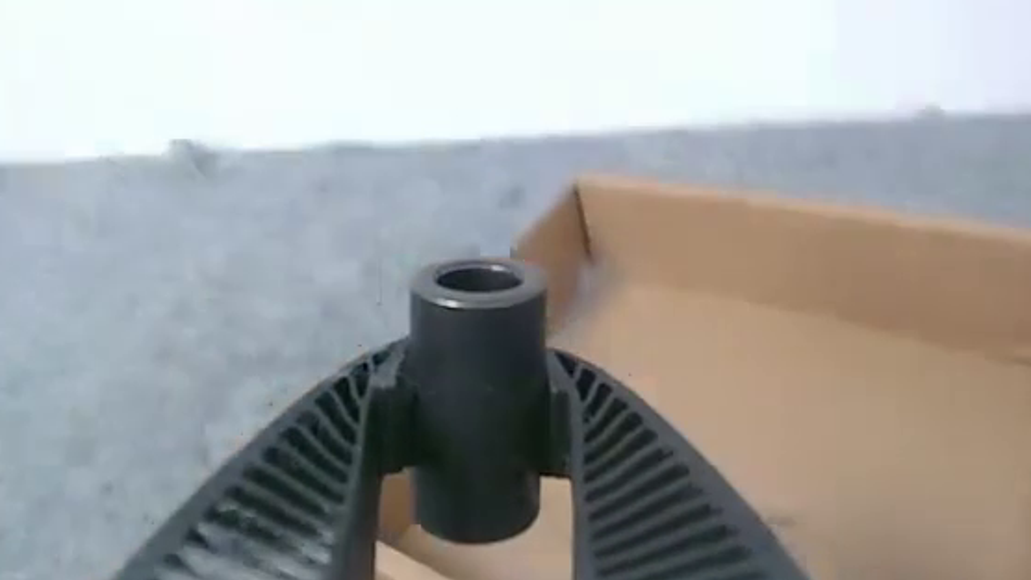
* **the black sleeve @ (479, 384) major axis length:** 1.6 inches
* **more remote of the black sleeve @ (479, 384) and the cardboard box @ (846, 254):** the cardboard box
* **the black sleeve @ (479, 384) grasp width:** 0.7 inches
